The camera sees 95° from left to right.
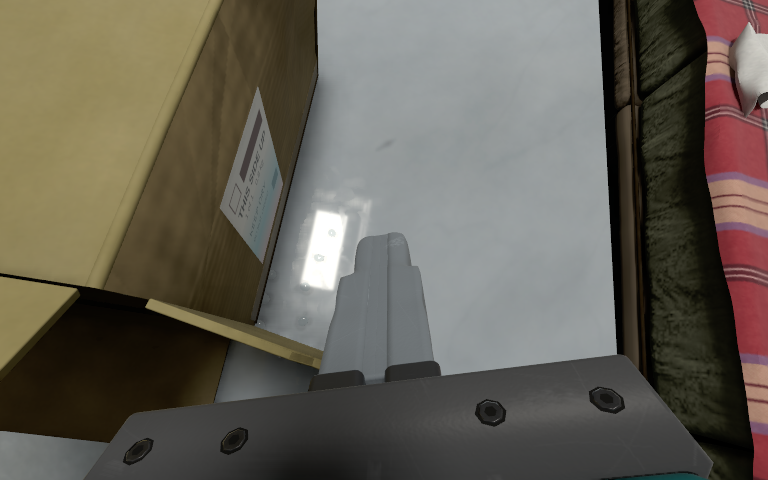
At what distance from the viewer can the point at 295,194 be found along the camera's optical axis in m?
0.344

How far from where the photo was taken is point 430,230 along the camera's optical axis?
35.6 cm

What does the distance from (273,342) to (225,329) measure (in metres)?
0.017

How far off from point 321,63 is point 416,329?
38.1 cm

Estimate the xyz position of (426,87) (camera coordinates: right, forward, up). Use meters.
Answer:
(0.049, 0.406, 0.176)

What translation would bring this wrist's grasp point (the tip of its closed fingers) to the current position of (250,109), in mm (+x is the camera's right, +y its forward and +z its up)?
(-72, 34, 79)

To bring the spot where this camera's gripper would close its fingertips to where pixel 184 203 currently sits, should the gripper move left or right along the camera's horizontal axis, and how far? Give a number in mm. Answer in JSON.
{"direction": "left", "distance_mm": 84}

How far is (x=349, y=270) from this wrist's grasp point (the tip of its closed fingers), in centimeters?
18.2

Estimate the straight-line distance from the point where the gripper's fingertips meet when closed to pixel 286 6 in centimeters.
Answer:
18.2

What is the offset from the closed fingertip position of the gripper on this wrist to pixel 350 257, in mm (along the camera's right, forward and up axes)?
(-33, 181, -7)

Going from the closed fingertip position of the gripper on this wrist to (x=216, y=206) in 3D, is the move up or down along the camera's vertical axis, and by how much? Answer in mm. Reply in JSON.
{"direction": "up", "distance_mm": 26}

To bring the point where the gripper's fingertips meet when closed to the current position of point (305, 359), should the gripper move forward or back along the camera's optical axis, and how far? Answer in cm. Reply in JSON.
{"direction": "back", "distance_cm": 2.8}

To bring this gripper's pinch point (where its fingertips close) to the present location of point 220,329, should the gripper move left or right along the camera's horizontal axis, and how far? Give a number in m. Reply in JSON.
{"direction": "left", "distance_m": 0.057}

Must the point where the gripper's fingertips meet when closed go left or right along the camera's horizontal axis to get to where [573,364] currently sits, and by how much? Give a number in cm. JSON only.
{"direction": "right", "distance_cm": 3.2}

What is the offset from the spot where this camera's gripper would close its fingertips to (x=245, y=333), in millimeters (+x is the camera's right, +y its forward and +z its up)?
(-49, -33, -22)

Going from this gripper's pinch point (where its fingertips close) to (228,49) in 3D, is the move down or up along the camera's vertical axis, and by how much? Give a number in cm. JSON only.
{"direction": "up", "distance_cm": 9.8}

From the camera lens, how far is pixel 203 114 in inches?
5.99

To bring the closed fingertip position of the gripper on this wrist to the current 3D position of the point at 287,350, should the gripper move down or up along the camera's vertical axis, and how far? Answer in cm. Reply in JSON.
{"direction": "down", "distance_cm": 2.8}

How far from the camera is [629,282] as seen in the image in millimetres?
731
